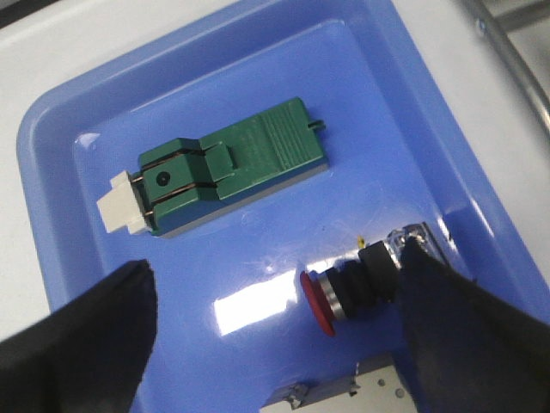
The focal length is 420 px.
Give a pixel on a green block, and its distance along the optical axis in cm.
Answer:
[229, 163], 24.8 cm

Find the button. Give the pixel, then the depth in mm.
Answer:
(349, 287), 224 mm

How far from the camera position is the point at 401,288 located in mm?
118

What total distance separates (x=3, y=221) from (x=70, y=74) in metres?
0.122

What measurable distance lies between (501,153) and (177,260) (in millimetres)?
213

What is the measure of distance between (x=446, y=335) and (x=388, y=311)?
161 mm

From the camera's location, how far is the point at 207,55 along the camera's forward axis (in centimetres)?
28.8

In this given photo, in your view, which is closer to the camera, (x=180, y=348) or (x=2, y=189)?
(x=180, y=348)

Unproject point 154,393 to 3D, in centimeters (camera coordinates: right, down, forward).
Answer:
(-7.6, 12.9, 26.5)

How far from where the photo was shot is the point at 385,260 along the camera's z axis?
0.732ft

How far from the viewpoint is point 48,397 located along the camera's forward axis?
6.9cm

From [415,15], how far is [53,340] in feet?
0.930

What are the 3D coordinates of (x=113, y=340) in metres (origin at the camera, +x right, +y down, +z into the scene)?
(-0.035, 0.033, 0.091)

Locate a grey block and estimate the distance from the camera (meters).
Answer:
(334, 392), 0.218 meters

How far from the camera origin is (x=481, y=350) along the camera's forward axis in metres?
0.079

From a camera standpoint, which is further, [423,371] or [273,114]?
[273,114]

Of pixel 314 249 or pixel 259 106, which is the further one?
pixel 259 106

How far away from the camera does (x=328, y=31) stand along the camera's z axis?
0.947 feet

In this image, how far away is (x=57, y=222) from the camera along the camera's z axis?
0.913ft

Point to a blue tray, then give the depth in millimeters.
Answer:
(76, 112), 295 millimeters

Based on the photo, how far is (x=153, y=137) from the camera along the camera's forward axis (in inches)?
11.79
